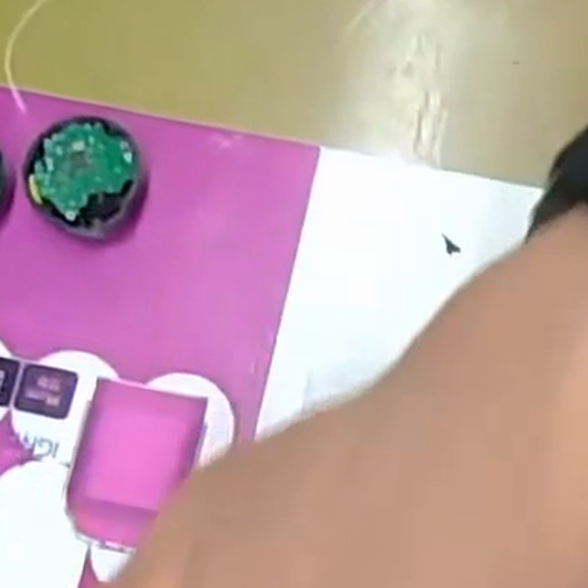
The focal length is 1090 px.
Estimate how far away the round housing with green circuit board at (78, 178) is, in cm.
28.2
